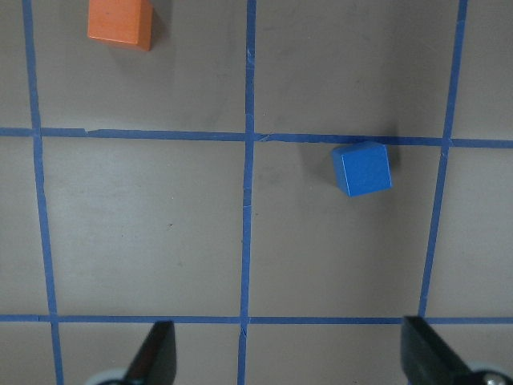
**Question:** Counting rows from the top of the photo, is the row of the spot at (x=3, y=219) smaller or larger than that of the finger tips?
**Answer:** smaller

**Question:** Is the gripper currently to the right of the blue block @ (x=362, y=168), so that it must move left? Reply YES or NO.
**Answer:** NO

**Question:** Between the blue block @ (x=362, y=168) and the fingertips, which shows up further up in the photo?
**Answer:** the blue block @ (x=362, y=168)

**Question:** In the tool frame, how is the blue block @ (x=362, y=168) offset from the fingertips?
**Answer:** 3.9 inches to the right, 2.2 inches up and 9.7 inches forward

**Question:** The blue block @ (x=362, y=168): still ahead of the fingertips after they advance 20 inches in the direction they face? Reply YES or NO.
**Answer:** NO

